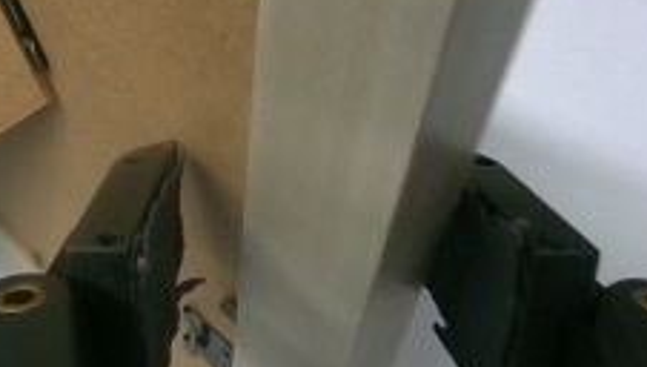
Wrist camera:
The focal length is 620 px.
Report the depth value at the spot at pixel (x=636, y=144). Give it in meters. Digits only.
0.237
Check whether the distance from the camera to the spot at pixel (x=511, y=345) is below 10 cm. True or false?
true
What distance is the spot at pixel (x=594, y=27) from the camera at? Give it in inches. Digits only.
10.5
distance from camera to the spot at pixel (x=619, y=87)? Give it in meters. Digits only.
0.251
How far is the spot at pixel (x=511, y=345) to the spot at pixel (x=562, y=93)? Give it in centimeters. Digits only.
19.8
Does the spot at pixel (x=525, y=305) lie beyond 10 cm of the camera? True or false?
false
